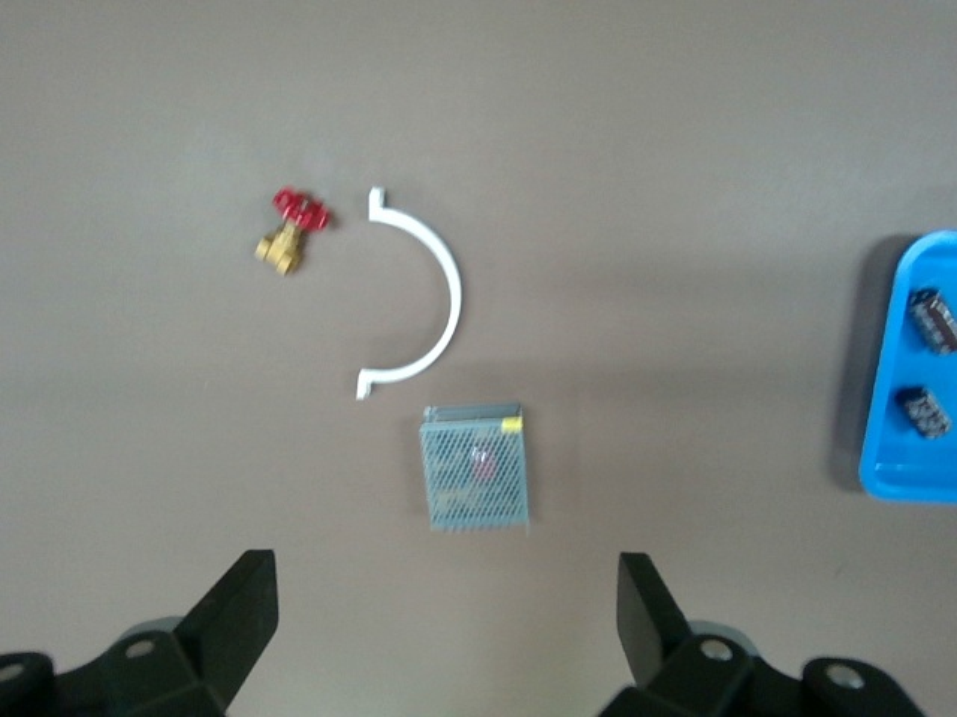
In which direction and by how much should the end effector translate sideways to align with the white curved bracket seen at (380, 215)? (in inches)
It comes to 3.3 in to the left.
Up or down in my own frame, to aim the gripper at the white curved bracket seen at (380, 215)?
It's up in the gripper's frame.
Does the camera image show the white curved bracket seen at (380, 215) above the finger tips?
Yes.
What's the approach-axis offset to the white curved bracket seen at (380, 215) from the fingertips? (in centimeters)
38.3 cm forward.
